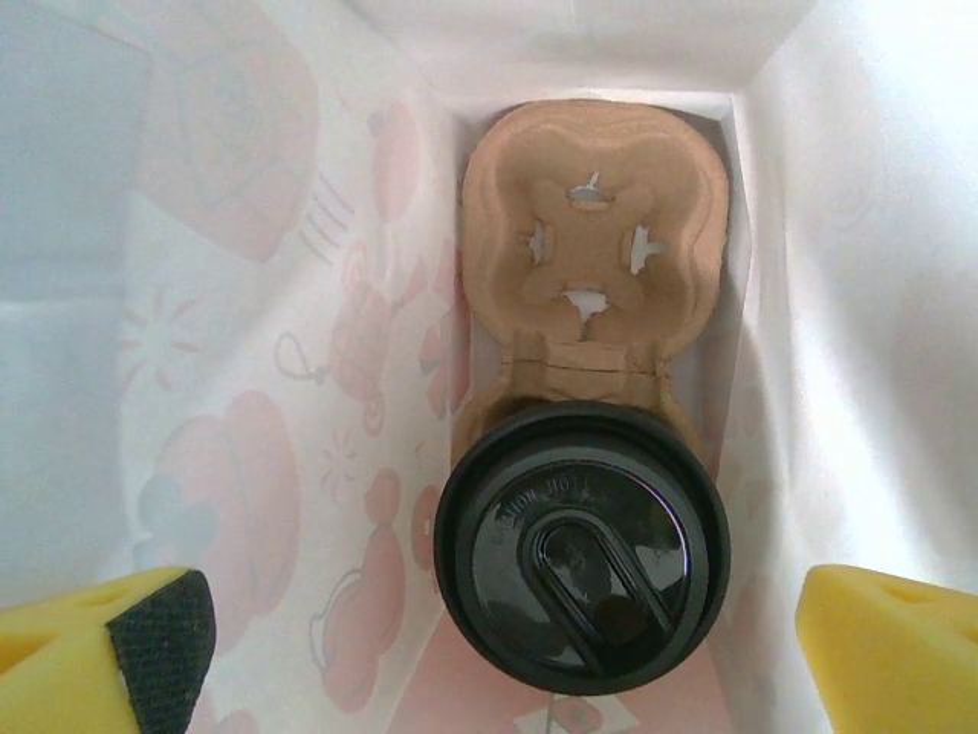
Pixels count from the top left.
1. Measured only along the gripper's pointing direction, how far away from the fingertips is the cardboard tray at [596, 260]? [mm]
Roughly 194 millimeters.
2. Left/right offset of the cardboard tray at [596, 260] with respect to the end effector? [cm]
That's 4.5 centimeters right.
